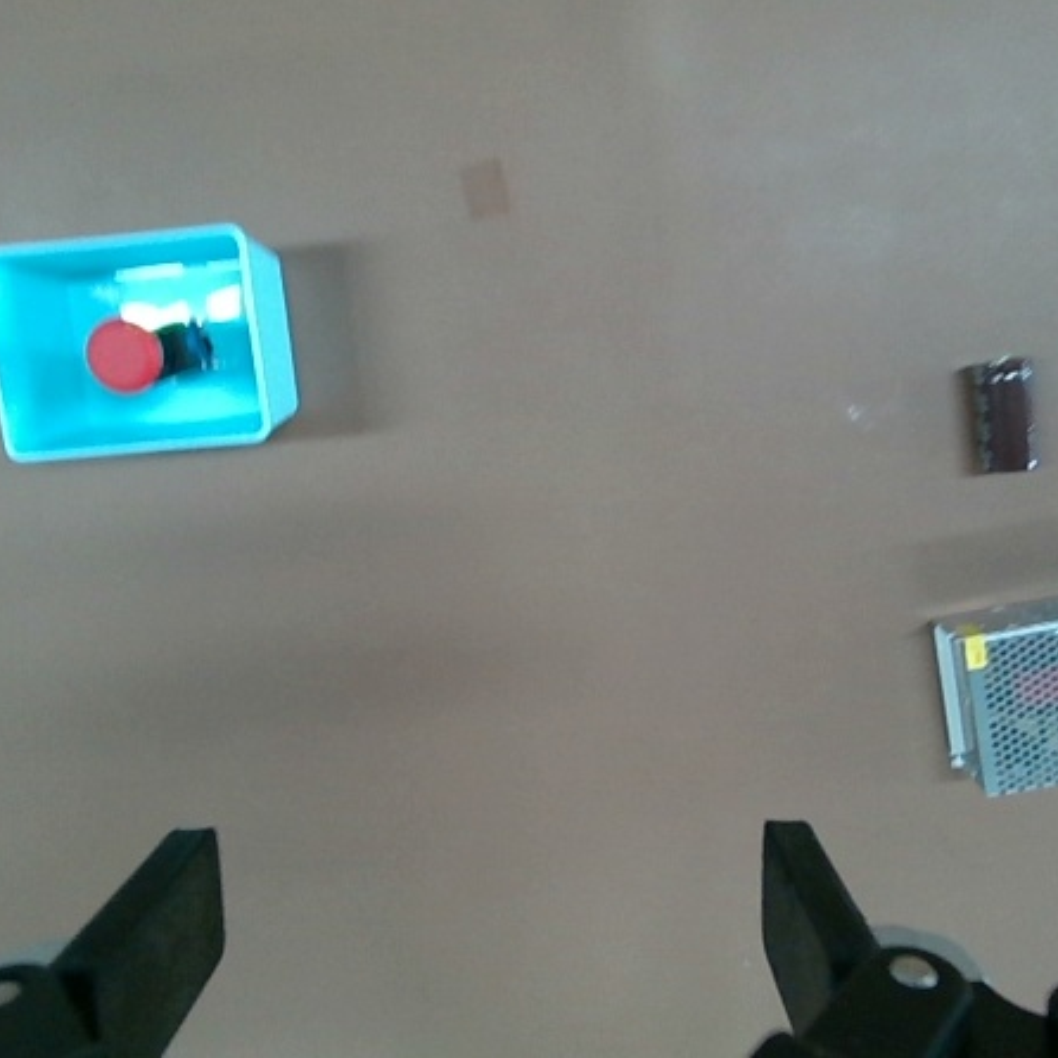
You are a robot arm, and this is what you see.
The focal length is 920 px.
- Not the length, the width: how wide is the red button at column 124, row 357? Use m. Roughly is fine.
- Roughly 0.04 m.
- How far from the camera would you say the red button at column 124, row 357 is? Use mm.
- About 466 mm from the camera.
